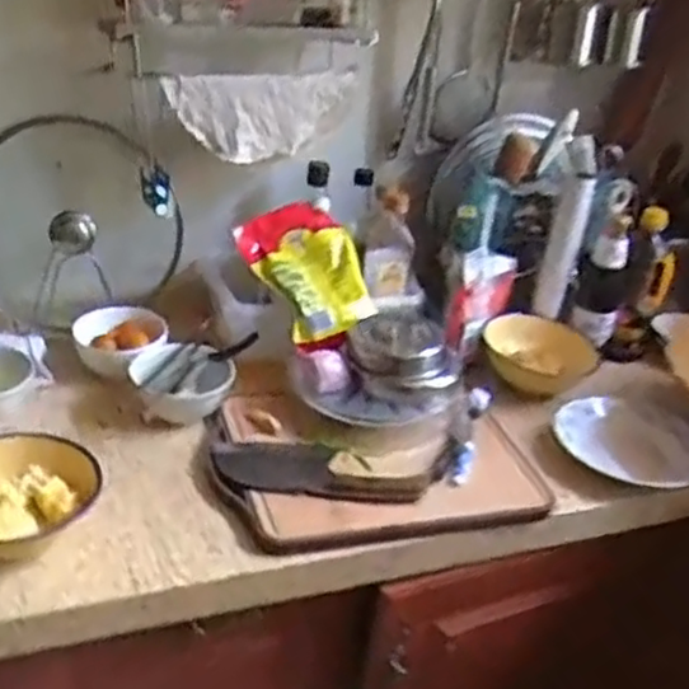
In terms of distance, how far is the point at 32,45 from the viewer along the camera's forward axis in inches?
43.57

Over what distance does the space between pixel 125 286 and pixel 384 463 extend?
465mm

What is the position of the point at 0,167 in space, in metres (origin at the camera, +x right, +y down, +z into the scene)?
(-0.449, -0.232, 1.134)

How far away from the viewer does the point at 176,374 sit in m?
1.099

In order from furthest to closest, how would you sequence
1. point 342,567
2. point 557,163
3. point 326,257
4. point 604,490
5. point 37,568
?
point 557,163, point 326,257, point 604,490, point 342,567, point 37,568

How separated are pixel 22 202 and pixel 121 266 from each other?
0.158m

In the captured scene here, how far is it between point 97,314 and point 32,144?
0.236m

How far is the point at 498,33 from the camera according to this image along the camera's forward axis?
1290 mm

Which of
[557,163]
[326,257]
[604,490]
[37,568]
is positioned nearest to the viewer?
[37,568]

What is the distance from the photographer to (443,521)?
1009 mm

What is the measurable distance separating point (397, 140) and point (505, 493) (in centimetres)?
56.8

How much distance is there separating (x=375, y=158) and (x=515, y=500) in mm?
575

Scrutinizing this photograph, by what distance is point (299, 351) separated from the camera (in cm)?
115.2

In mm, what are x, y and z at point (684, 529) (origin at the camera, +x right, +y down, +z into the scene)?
(416, 227, 1077)

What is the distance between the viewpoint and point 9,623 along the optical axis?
83.2cm

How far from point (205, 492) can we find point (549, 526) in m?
0.421

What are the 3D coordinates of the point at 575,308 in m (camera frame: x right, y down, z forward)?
(0.340, -0.053, 1.299)

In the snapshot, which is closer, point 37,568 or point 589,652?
point 37,568

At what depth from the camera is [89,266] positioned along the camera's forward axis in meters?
1.217

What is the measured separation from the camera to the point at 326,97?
3.823 ft

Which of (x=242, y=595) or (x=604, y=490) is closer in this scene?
(x=242, y=595)

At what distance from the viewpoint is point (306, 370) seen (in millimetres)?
1141

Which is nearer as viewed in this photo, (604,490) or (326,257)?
(604,490)
